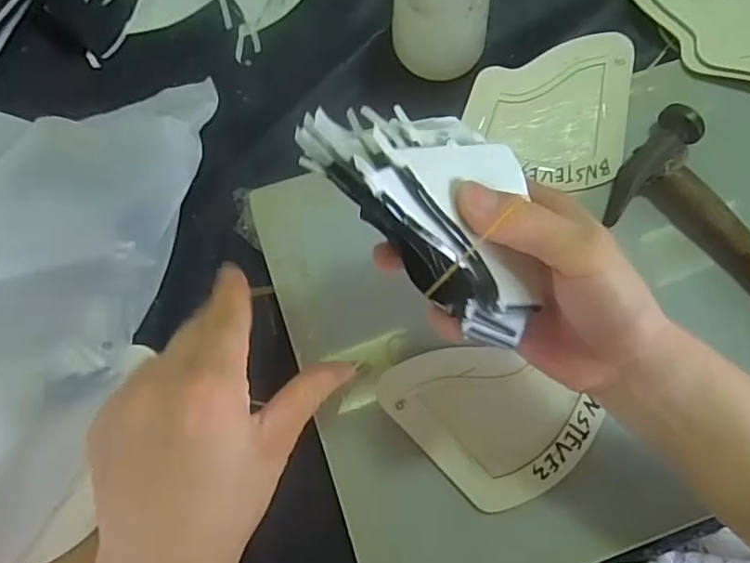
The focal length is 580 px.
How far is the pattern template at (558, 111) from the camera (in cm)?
39.6
